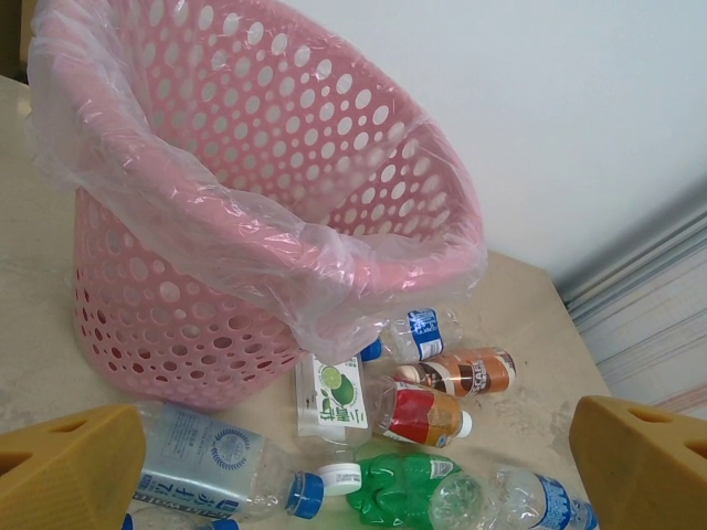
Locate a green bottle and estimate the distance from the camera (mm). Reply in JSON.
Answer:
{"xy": [413, 486], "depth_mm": 384}

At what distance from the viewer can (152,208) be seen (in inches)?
6.45

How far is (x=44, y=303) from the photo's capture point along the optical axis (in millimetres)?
353

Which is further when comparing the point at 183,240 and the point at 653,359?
the point at 653,359

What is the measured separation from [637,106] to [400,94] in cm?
49.7

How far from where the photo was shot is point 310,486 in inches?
13.33

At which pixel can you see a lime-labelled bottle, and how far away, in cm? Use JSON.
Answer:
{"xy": [337, 398], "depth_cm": 40.4}

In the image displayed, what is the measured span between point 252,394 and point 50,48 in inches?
10.94

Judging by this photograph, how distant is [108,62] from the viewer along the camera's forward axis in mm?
187

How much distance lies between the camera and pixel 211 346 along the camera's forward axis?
0.854 feet

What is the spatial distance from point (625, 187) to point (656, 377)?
13.78 inches

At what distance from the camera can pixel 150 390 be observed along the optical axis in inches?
12.52

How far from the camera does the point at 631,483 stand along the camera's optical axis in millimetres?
74

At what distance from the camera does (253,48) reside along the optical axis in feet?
1.12

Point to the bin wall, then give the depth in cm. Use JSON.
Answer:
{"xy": [166, 320], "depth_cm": 24.8}

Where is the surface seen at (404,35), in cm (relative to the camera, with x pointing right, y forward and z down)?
(6.8, 52.2, -27.6)

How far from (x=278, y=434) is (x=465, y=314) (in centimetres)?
38.2

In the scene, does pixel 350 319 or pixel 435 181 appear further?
pixel 435 181

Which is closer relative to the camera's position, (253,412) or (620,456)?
(620,456)

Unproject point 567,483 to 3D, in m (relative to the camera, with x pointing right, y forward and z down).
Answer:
(0.289, 0.564, 0.293)
